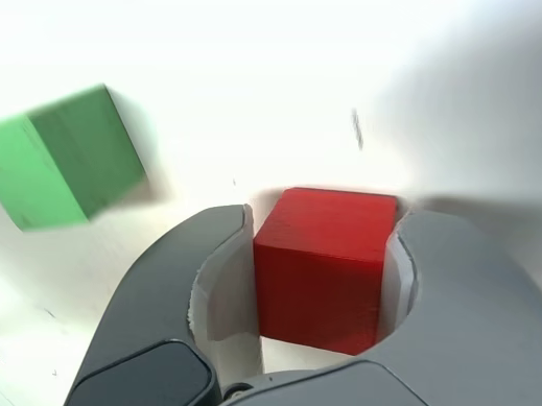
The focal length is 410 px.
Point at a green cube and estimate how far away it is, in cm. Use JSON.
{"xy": [59, 162], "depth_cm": 13.5}
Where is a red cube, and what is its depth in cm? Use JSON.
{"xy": [321, 242], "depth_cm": 11.4}
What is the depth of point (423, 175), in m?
0.14
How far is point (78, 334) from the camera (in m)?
0.27
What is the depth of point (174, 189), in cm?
17.5
